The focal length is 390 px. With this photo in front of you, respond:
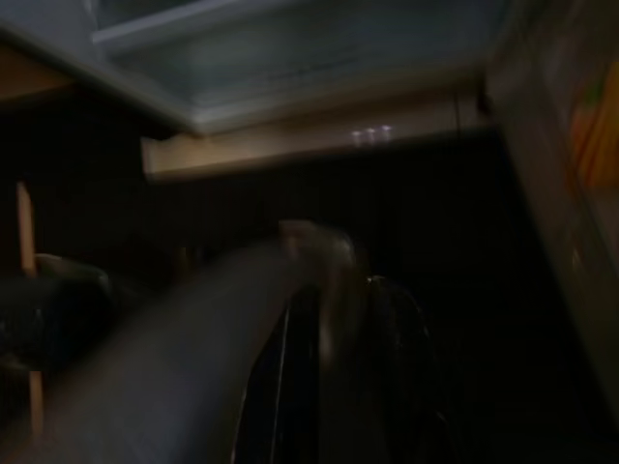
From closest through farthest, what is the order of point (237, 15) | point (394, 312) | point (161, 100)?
point (394, 312) < point (237, 15) < point (161, 100)

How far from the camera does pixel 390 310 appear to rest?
8.4 cm

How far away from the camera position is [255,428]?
64mm

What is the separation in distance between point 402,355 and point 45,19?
447mm

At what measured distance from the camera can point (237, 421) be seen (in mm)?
69

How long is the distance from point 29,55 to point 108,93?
99mm

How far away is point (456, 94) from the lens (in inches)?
24.22

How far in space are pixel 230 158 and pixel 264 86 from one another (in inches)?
6.16

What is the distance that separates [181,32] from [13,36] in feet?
0.52

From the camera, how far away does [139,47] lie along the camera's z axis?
1.462 ft

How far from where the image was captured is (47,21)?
1.190 feet

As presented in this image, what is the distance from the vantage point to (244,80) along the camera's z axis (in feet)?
1.90

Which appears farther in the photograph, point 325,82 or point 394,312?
point 325,82

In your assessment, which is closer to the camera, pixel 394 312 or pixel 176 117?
pixel 394 312

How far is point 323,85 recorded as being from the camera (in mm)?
604

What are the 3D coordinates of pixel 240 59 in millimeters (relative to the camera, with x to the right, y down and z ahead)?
(-92, -227, 520)

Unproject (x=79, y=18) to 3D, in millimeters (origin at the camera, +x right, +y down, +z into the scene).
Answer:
(-232, -212, 392)

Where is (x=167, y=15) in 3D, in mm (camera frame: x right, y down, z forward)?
(-151, -228, 415)

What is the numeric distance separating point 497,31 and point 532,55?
0.356 feet

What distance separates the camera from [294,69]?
0.56 meters

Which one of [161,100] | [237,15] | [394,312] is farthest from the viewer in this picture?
[161,100]

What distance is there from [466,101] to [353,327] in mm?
607
